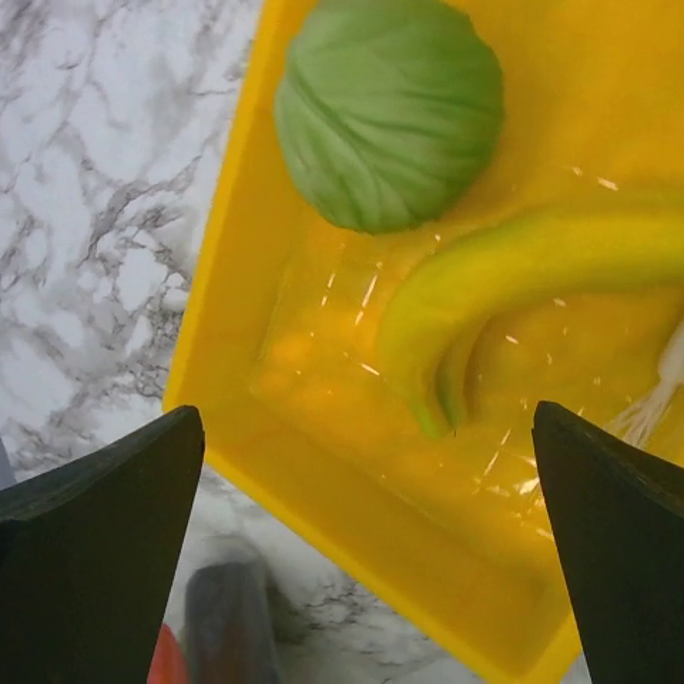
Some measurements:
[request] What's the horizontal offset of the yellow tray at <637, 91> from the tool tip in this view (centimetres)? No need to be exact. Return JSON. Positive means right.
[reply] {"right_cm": 11}
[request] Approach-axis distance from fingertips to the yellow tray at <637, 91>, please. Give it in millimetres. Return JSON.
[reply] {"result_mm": 151}
